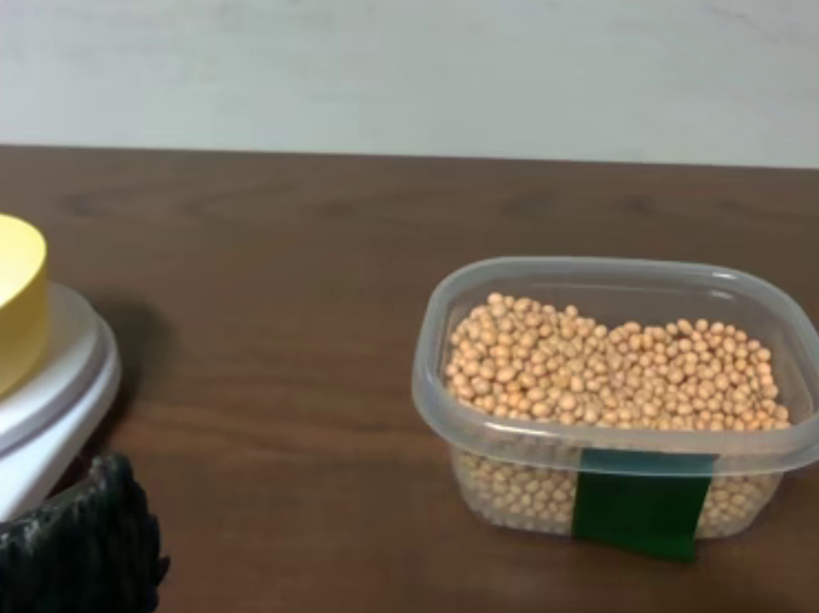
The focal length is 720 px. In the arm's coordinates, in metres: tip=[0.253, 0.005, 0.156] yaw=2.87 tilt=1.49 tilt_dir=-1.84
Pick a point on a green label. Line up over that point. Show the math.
Green label: at (636, 510)
Going straight down, the gripper lands: below the picture
Offset right in the picture ≈ 0.055 m
Offset up in the picture ≈ 0.127 m
Picture right, in the arm's axes = (cos(yaw), sin(yaw)) = (cos(2.87), sin(2.87)) = (-0.963, 0.268)
Picture up, in the arm's axes = (-sin(yaw), cos(yaw)) = (-0.268, -0.963)
Move = offset right × picture right + offset up × picture up = 0.055 × (-0.963, 0.268) + 0.127 × (-0.268, -0.963) = (-0.087, -0.108) m
Goal = tip + move = (0.253, 0.005) + (-0.087, -0.108) = (0.166, -0.103) m
Distance to move = √((-0.087)² + (-0.108)²) = 0.139 m
Already lined up (within 0.02 m)? 0.139 ≥ 0.02, so no
